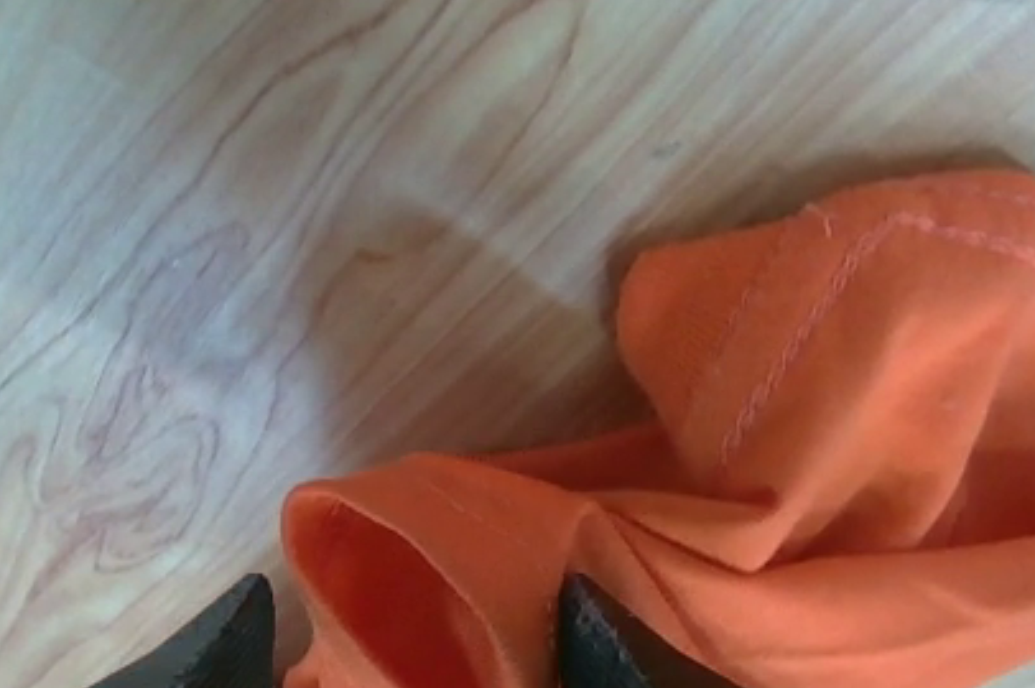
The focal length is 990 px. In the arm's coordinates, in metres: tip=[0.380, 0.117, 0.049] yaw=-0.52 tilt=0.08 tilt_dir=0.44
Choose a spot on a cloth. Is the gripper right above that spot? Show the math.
Cloth: pixel (941, 447)
Spot straight below the gripper: (417, 590)
Gap right in the picture ≈ 0.076 m
Gap up in the picture ≈ 0.020 m
Picture right, in the arm's axes = (cos(yaw), sin(yaw)) = (cos(-0.52), sin(-0.52)) = (0.868, -0.497)
Picture up, in the arm's axes = (-sin(yaw), cos(yaw)) = (0.497, 0.868)
Move = gap right · picture right + gap up · picture up = 0.076 · (0.868, -0.497) + 0.020 · (0.497, 0.868) = (0.076, -0.020) m
Target = tip + move = (0.380, 0.117) + (0.076, -0.020) = (0.456, 0.097) m
Length of the move = √(0.076² + (-0.020)²) = 0.079 m
Lined up (within 0.02 m)? 0.079 ≥ 0.02, so no
